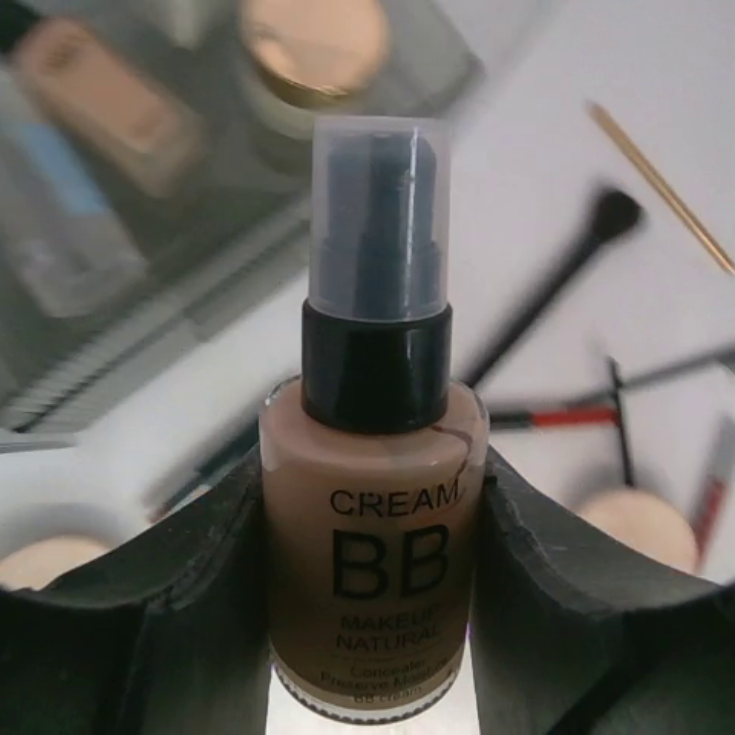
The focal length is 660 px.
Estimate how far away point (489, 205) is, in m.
0.44
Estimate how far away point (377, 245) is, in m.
0.09
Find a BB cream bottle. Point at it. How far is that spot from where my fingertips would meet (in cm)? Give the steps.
Where the fingertips would meet: pixel (373, 448), depth ~ 14.9 cm
BB cream bottle: pixel (103, 100), depth ~ 25.7 cm
Ahead = object depth - fingertip depth = 25.7 - 14.9 = 10.8 cm
Right of the fingertips ~ -10.7 cm
Down from the fingertips ~ -12.4 cm
Total distance = sqrt(ahead**2 + right**2 + down**2) = sqrt(10.8**2 + (-10.7)**2 + (-12.4)**2) = 19.6 cm
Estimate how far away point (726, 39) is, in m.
0.49
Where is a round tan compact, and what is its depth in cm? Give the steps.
Location: (316, 42)
Opposite edges: (247, 69), (380, 69)
Size in the image = 380 - 247 = 133 px
Physical size ~ 5.4 cm
Depth = focal length * physical size / size in the image = 660 * 5.4 / 133 = 26.8 cm
